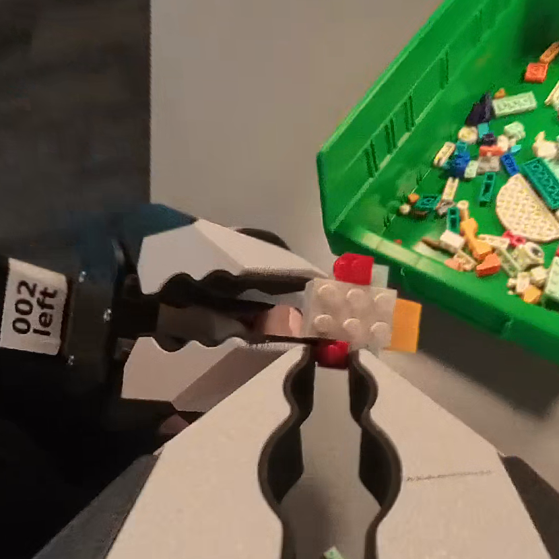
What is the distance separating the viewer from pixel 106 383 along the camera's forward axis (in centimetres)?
23.7

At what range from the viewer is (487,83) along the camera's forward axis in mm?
478

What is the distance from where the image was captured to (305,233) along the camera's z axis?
45.6cm

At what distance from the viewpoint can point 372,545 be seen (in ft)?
0.233

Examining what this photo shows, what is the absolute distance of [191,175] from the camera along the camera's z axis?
20.68 inches
